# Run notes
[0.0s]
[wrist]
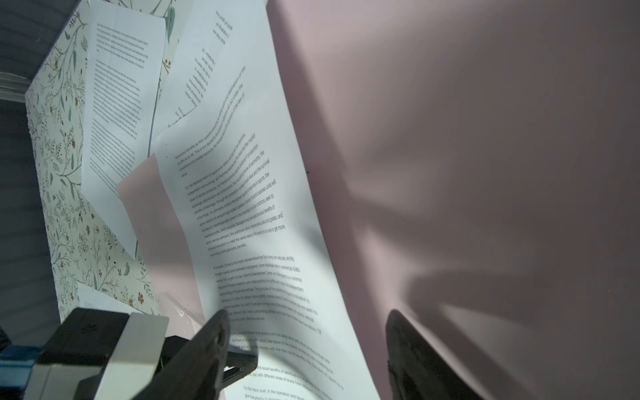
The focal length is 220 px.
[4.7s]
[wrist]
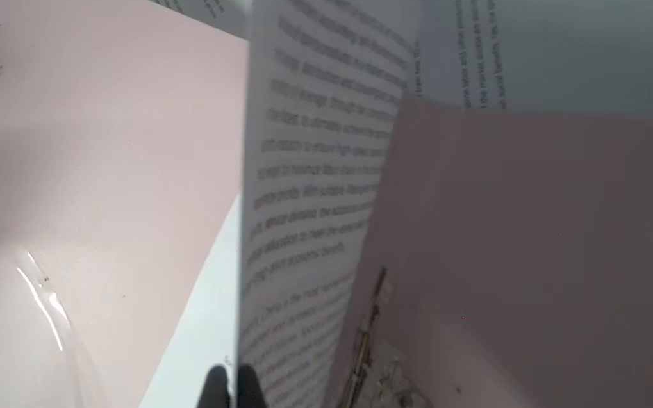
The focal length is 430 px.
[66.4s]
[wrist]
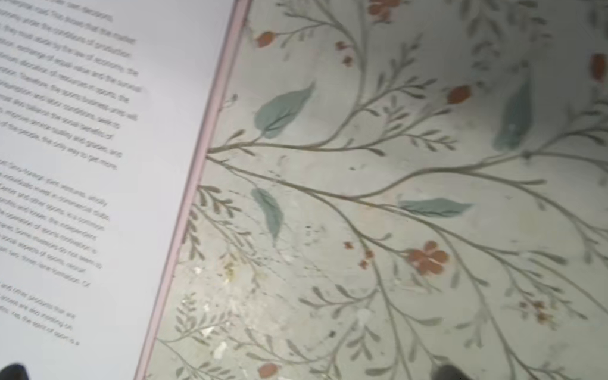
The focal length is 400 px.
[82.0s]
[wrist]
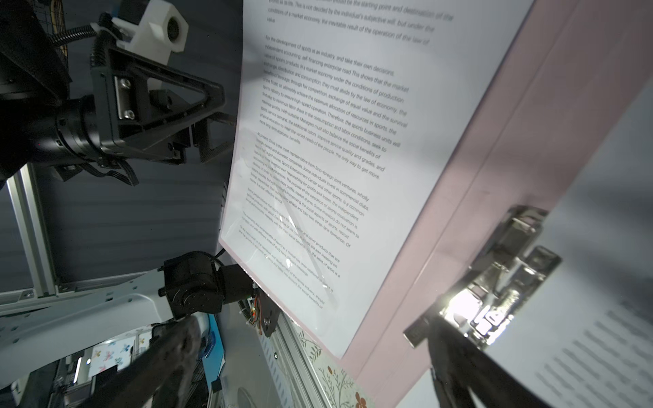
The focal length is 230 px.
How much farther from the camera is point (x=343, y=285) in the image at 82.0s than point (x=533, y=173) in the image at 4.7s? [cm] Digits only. 4
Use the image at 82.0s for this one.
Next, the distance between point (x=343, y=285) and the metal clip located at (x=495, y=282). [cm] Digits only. 12
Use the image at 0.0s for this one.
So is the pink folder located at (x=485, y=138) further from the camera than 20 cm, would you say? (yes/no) No
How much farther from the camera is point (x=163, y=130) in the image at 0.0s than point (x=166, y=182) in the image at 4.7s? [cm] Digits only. 4
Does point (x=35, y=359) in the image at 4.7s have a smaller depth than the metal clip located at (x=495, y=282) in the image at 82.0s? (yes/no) No
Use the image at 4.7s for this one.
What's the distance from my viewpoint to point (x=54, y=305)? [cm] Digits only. 23
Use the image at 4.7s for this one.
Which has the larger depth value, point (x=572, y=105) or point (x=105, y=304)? point (x=105, y=304)
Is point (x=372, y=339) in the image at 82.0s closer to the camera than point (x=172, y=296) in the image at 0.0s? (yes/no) Yes
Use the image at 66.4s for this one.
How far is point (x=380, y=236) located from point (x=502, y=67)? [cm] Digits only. 8
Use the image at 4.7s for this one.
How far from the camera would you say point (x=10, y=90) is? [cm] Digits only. 20
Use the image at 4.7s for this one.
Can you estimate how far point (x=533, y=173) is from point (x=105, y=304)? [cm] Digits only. 22
